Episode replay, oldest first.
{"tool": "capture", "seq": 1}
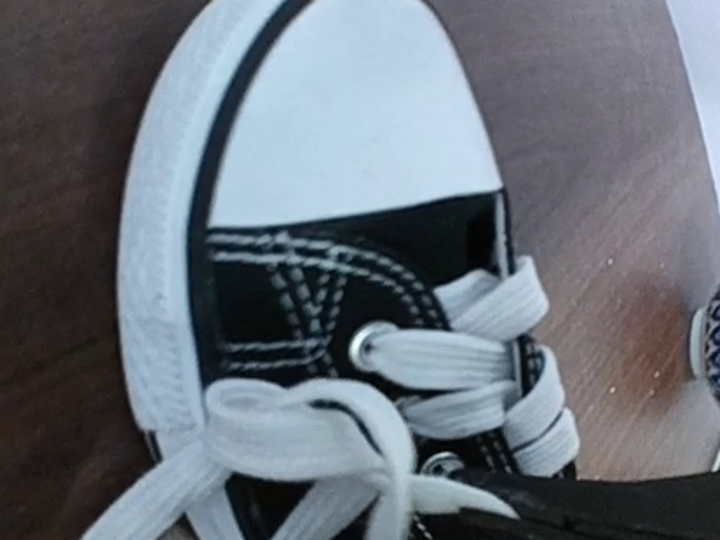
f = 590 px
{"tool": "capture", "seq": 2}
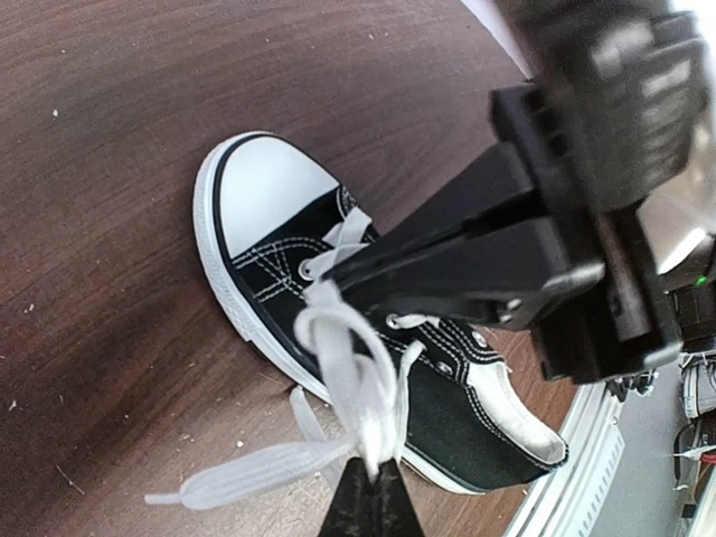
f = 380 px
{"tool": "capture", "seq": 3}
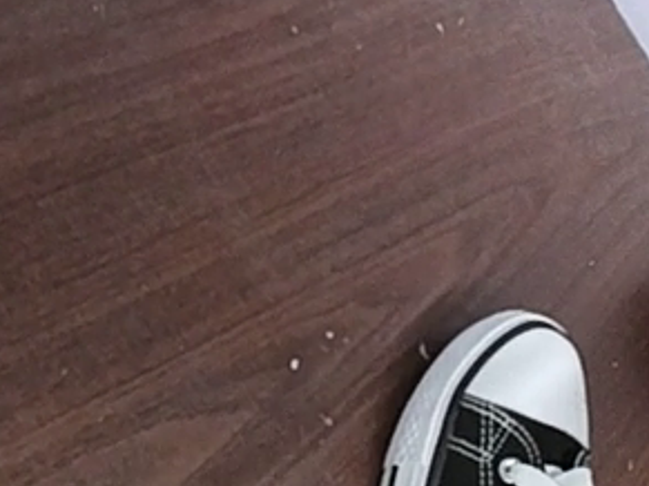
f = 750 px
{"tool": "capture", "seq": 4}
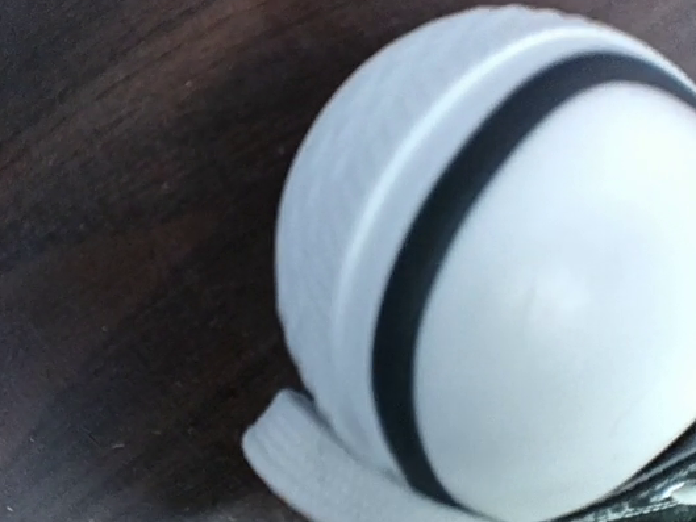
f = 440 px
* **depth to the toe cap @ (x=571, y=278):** 0.042m.
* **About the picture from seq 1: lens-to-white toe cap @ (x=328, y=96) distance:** 0.098m.
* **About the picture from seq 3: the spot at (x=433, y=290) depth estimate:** 0.340m.
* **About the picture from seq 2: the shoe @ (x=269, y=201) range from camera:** 0.165m.
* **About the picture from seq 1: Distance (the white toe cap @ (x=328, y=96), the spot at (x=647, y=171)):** 0.265m.
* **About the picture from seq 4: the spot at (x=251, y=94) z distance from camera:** 0.064m.
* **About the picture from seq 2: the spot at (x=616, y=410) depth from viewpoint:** 0.347m.
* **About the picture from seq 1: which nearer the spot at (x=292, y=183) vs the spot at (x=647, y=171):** The spot at (x=292, y=183).
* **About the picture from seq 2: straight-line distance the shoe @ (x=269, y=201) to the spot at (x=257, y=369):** 0.084m.
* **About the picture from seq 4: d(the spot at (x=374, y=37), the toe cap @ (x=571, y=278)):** 0.048m.
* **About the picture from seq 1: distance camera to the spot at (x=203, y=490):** 0.092m.
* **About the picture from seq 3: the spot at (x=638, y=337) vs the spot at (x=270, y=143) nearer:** The spot at (x=270, y=143).
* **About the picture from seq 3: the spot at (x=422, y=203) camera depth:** 0.355m.
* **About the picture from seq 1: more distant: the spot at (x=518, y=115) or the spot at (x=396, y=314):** The spot at (x=518, y=115).
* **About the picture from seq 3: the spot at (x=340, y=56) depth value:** 0.360m.
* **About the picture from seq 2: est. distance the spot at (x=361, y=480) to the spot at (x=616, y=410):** 0.404m.
